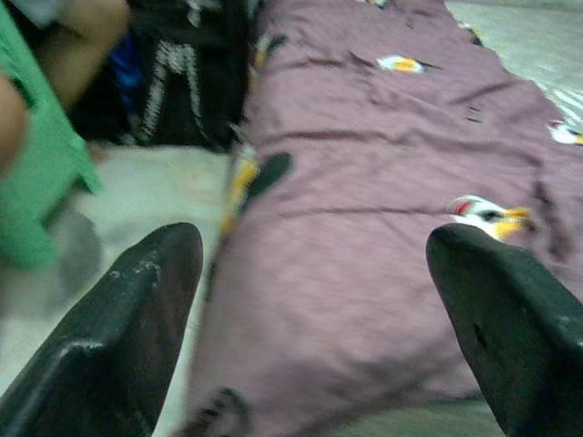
From where the picture was taken, the blanket at (x=363, y=208) is about 40 cm away.
Relative to the camera, the point at (x=320, y=234) sits at a depth of 37 cm.
The distance separating the point at (x=562, y=161) and the blanket at (x=363, y=208) is roughly 31 cm.
The straight-line distance between the point at (x=438, y=59) and the point at (x=138, y=330) is 88 cm.
From the viewpoint of this photo, the point at (x=305, y=237) is 37 cm away.
Looking at the point at (x=438, y=59) and the point at (x=527, y=188), the camera sits closer to the point at (x=527, y=188).
In this image, the depth of the point at (x=138, y=330) is roughly 6 cm.
In the real scene, the point at (x=527, y=188) and the point at (x=269, y=229) are separated by 32 cm, point to point.
